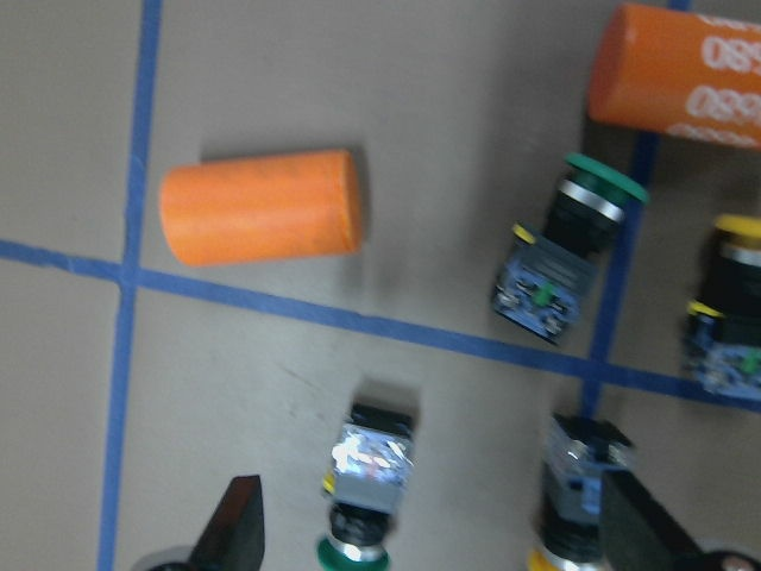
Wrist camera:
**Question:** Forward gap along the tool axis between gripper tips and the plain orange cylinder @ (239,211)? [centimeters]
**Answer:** Looks like 9 cm.

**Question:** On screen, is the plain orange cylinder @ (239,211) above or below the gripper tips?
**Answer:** In the 2D image, the plain orange cylinder @ (239,211) is above the gripper tips.

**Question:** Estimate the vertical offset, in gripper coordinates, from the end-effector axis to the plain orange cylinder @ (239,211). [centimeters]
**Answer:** You'd move 8 cm up.

